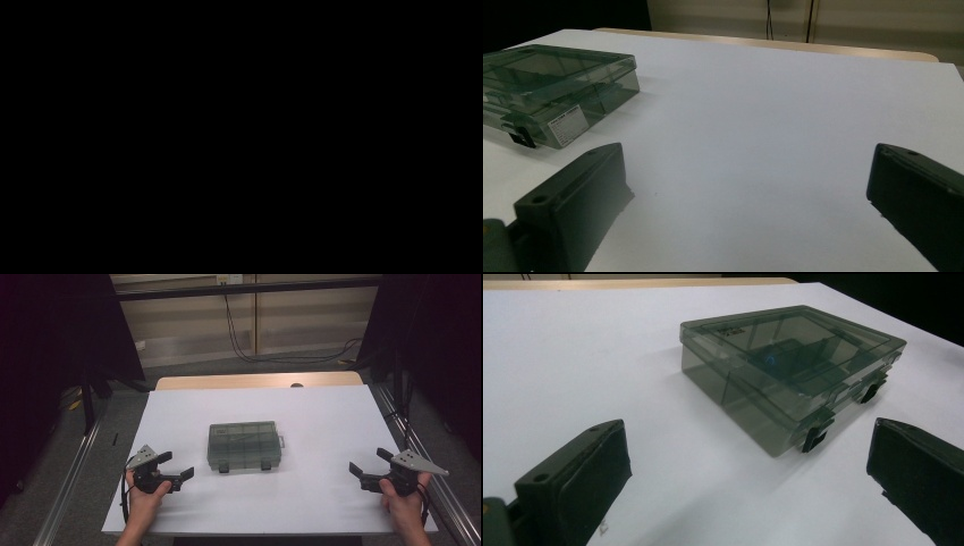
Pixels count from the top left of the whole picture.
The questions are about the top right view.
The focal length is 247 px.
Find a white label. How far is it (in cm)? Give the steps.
Pixel: (567, 129)
Edges: (555, 135), (585, 117)
Span in the image = sqrt((585 - 555)^2 + (135 - 117)^2) = 35 px
Real span: about 3.3 cm
Depth = focal length * real span / span in the image = 247 * 3.3 / 35 = 23.3 cm
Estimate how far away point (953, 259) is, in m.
0.062
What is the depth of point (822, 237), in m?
0.153
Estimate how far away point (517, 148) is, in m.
0.248
